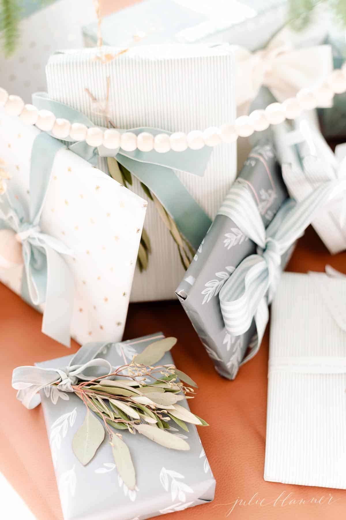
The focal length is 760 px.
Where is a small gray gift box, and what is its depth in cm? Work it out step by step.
Position in the image: (225, 262)
Endpoints: (215, 368), (265, 139)
Span in pixels = √((265 − 215)² + (368 − 139)²) = 234 px
Real span ≈ 24.9 cm
Depth = focal length × real span ÷ span in pixels = 760 × 24.9 ÷ 234 = 80.9 cm
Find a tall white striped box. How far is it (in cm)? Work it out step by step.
Position in the image: (166, 109)
Endpoints: (139, 48), (175, 296)
Span in pixels = √((175 − 139)² + (296 − 48)²) = 251 px
Real span ≈ 25.9 cm
Depth = focal length × real span ÷ span in pixels = 760 × 25.9 ÷ 251 = 78.4 cm
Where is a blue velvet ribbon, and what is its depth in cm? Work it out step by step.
Position in the image: (148, 169)
Endpoints: (37, 92), (210, 219)
Span in pixels = √((210 − 37)² + (219 − 92)²) = 215 px
Real span ≈ 22.8 cm
Depth = focal length × real span ÷ span in pixels = 760 × 22.8 ÷ 215 = 80.6 cm
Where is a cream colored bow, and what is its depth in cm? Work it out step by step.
Position in the image: (279, 68)
Endpoints: (235, 83), (331, 50)
Span in pixels = √((331 − 235)² + (83 − 50)²) = 102 px
Real span ≈ 13.0 cm
Depth = focal length × real span ÷ span in pixels = 760 × 13.0 ÷ 102 = 96.9 cm
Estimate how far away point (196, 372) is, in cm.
87.2
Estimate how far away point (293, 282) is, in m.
0.919
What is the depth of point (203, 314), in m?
0.778
